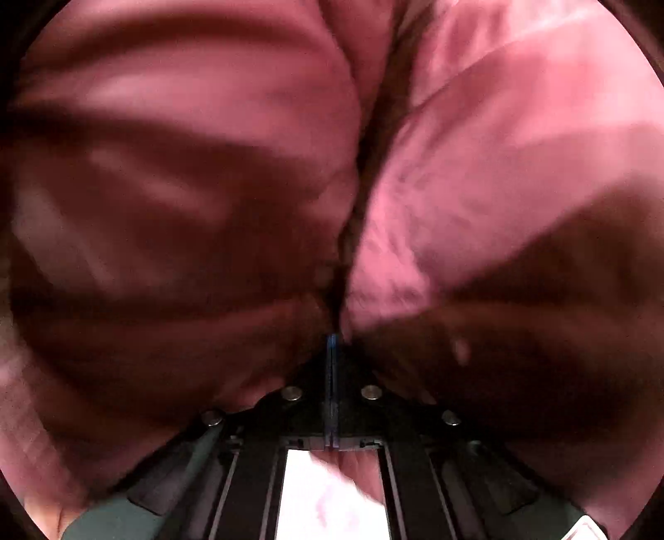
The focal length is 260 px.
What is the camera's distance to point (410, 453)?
58mm

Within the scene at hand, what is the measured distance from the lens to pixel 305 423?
0.249ft

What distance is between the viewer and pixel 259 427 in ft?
0.227

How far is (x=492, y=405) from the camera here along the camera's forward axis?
0.068 m

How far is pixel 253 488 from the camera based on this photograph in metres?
0.047

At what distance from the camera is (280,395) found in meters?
0.086

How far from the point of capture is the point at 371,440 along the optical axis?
7.2 centimetres

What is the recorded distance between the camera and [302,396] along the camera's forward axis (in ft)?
0.284
